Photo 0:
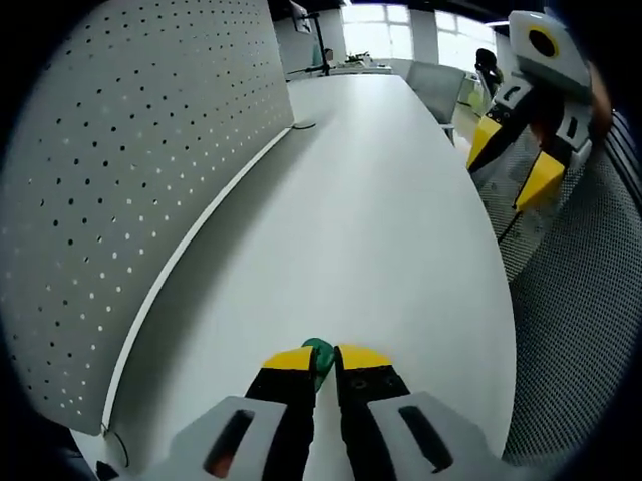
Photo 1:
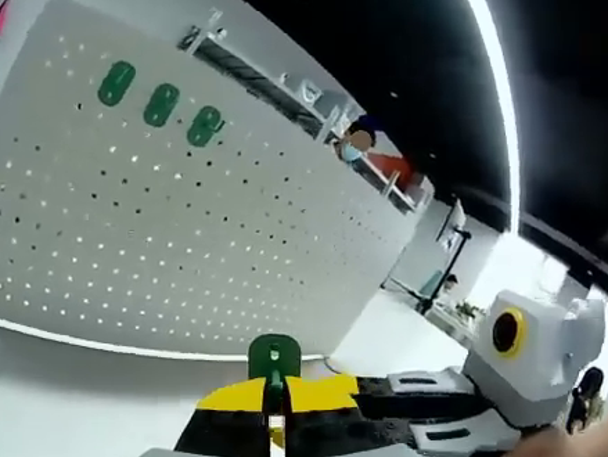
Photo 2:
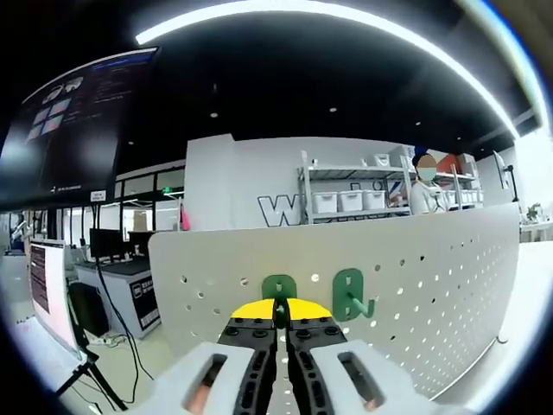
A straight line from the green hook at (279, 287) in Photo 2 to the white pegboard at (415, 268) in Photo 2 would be 12.0 centimetres long.
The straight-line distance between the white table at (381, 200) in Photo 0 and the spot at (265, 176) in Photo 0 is 18.2 centimetres.
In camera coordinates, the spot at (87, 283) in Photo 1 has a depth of 26.2 centimetres.
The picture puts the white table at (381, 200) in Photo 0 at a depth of 23.6 centimetres.
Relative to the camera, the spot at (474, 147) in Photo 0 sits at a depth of 11.4 centimetres.
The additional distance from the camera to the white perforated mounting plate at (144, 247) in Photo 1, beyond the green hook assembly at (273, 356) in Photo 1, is 17.1 centimetres.
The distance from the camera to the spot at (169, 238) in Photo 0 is 20.9 centimetres.
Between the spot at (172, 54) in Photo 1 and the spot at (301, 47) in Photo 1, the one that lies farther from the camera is the spot at (301, 47) in Photo 1.
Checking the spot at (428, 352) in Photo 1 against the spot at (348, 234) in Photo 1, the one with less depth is the spot at (348, 234) in Photo 1.
